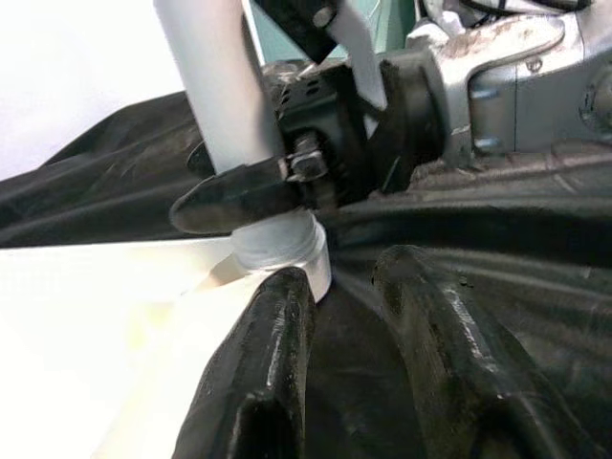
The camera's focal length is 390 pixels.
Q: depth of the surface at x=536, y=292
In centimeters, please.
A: It's 21.3 centimeters away.
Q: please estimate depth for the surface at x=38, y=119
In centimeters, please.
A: 52.7 centimeters from the camera.
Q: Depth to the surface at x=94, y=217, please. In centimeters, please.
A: 35.8 centimeters.
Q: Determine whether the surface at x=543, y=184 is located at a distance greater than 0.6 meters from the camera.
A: No.
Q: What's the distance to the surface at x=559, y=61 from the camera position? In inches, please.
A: About 6.0 inches from the camera.
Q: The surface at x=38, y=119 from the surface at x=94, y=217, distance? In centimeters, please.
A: It comes to 27.7 centimeters.
